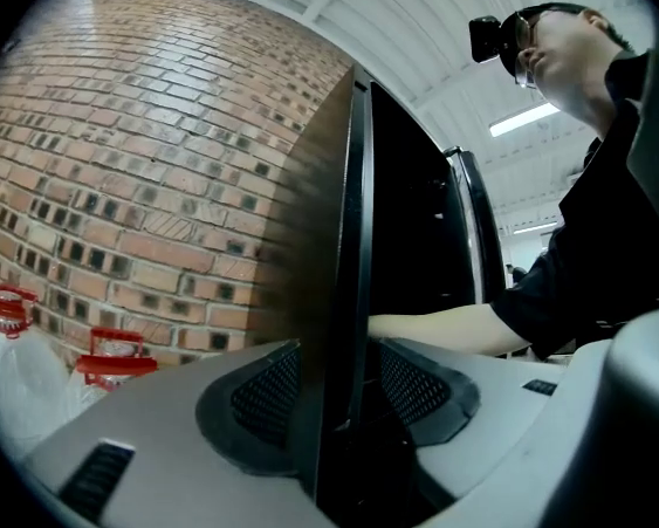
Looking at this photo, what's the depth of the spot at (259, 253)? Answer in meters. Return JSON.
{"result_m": 0.438}
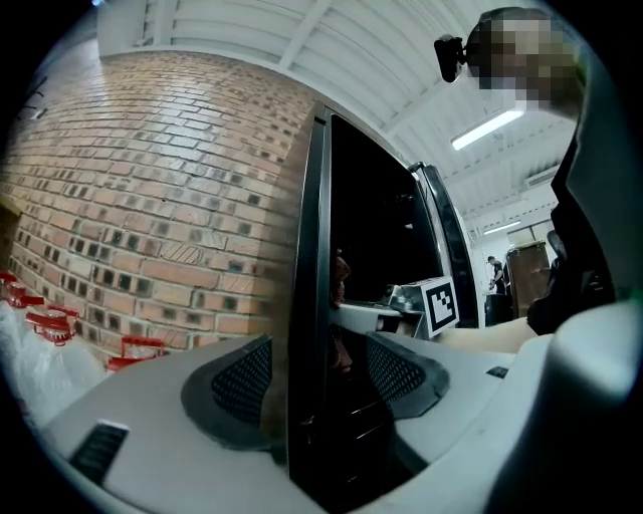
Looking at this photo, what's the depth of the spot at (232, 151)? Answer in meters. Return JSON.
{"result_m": 0.483}
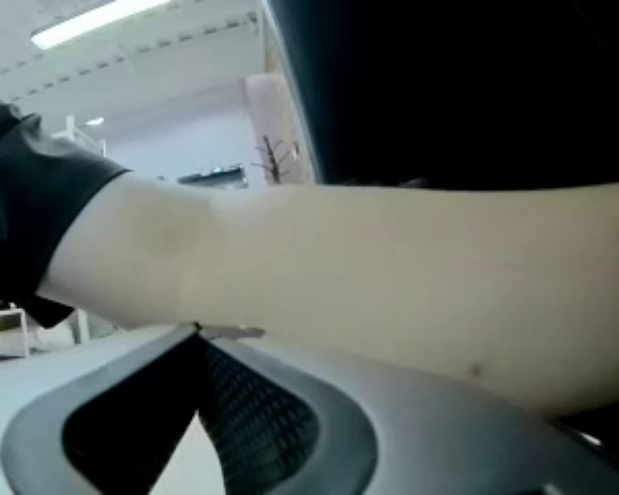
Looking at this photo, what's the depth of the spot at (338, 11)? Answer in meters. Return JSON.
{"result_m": 0.214}
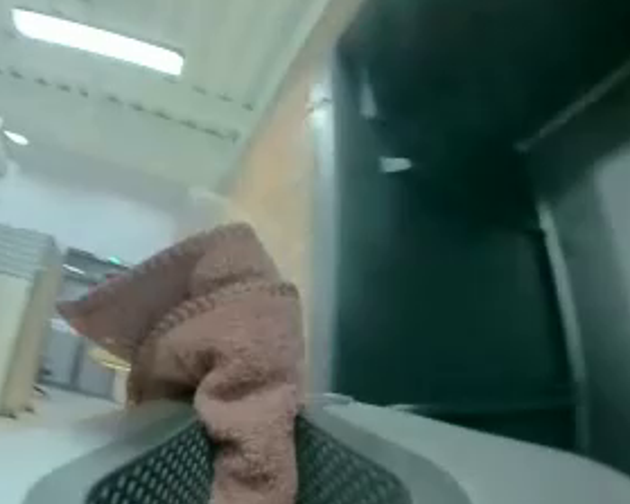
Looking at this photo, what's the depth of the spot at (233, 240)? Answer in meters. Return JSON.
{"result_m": 0.101}
